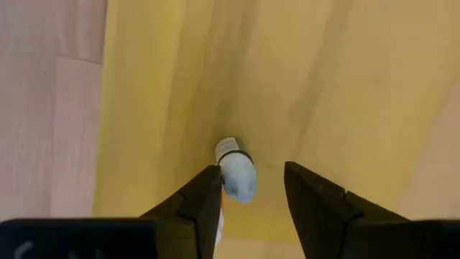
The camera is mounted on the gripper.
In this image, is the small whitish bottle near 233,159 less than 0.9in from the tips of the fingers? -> yes
